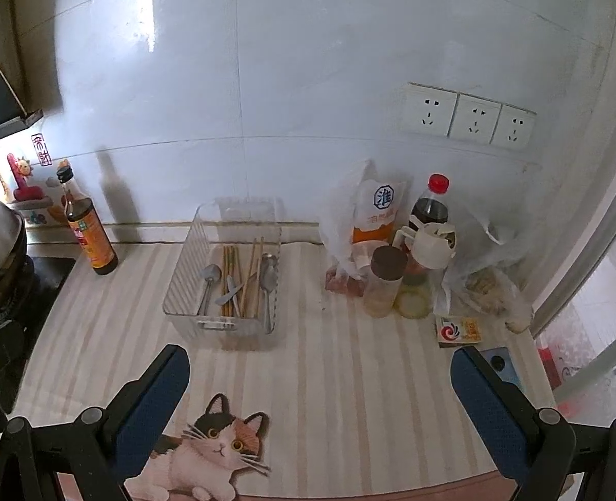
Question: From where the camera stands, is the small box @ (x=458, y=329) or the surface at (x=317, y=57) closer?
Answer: surface at (x=317, y=57)

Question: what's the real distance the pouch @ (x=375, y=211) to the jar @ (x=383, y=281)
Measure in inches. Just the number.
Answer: 5.0

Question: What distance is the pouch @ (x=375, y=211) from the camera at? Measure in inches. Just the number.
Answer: 20.7

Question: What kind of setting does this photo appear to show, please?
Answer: It appears to be a kitchen counter against a tiled wall.

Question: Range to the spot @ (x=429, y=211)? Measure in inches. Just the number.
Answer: 18.8

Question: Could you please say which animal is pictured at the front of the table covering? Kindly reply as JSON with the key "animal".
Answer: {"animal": "cat"}

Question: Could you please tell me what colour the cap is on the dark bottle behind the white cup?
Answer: The cap is red.

